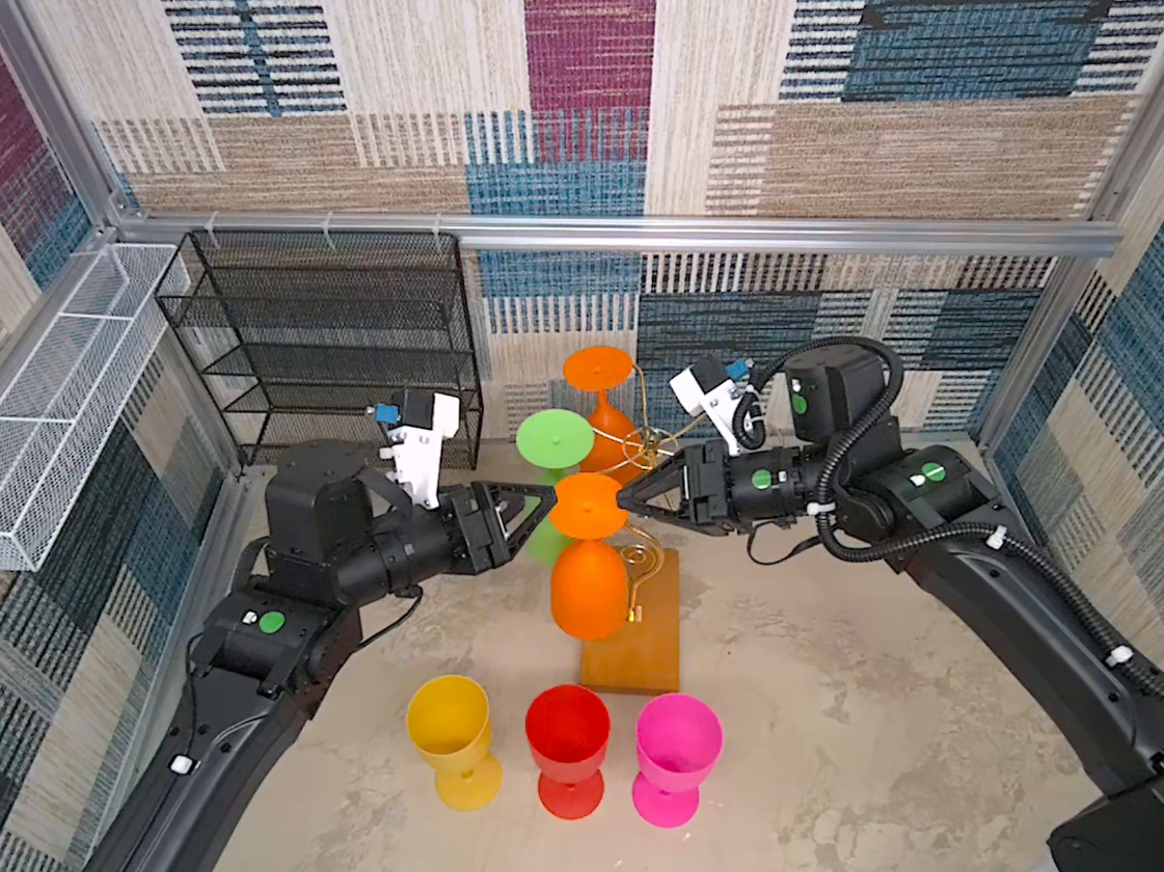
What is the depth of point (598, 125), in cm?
89.0
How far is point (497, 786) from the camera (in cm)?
89.7
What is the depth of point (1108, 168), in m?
0.94
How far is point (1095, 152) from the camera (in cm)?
92.8
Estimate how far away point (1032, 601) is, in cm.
48.4
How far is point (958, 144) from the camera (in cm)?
91.9
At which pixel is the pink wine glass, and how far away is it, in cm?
(680, 738), 81.1 cm
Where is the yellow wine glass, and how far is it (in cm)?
(440, 721), 80.6 cm
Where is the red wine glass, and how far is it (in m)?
(568, 746), 0.750 m
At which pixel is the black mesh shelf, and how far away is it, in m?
(319, 332), 1.110 m
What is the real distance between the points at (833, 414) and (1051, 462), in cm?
72.8
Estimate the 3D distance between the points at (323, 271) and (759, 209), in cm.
56.6
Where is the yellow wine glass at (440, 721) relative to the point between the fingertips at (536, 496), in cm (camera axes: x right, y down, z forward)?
-10.5, 22.6, 13.3
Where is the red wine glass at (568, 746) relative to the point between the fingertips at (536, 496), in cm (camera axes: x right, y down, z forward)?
2.6, 23.6, 7.6
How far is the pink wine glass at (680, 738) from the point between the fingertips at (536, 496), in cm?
31.4
